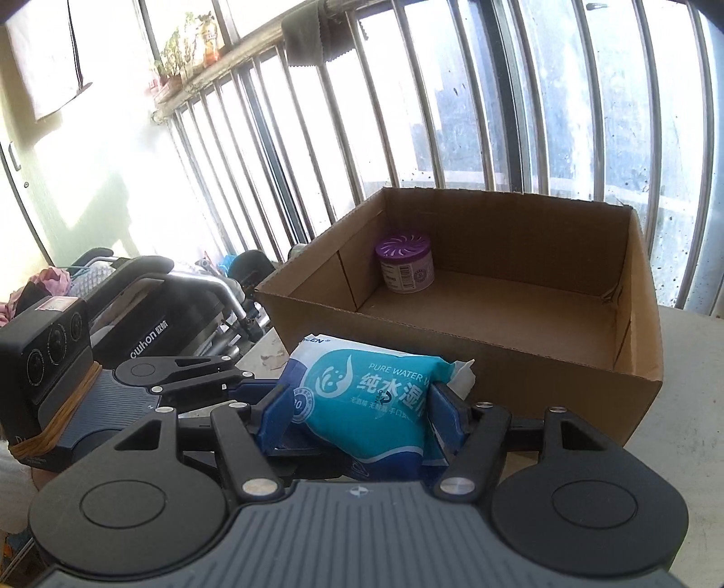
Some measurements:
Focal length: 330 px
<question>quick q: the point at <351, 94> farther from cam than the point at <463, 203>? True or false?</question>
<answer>True</answer>
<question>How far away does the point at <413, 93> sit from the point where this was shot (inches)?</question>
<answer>25.2 inches</answer>
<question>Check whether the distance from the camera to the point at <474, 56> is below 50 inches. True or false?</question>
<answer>True</answer>
